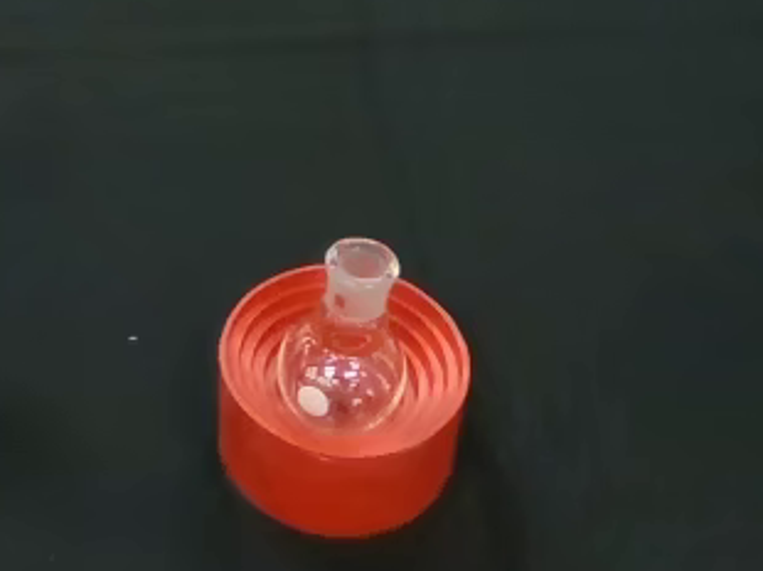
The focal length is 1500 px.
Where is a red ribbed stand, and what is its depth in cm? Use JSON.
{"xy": [345, 488], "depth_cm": 55.0}
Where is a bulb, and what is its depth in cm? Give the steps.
Pixel: (340, 360)
Opposite edges: (342, 242), (342, 431)
Span in the image = 431 - 242 = 189 px
Actual span ≈ 7.1 cm
Distance from the camera = focal length * actual span / span in the image = 1500 * 7.1 / 189 = 56.3 cm
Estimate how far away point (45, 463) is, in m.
0.59
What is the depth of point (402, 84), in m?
0.77
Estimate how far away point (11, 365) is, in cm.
63.0
